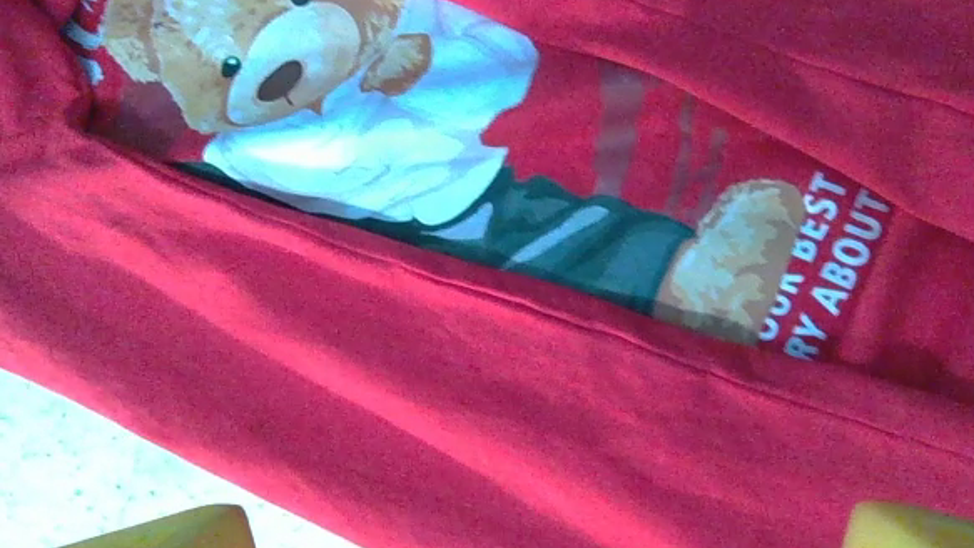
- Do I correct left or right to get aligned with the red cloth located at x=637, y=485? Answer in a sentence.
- The side of the gripper that the red cloth located at x=637, y=485 is on is the right.
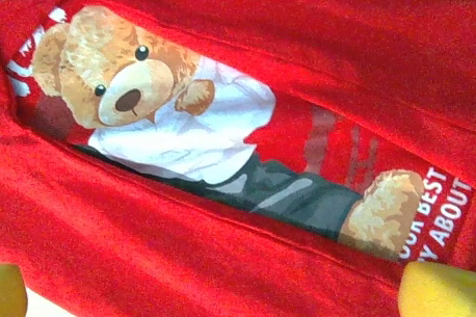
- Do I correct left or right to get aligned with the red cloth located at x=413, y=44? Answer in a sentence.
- The side of the gripper that the red cloth located at x=413, y=44 is on is the right.
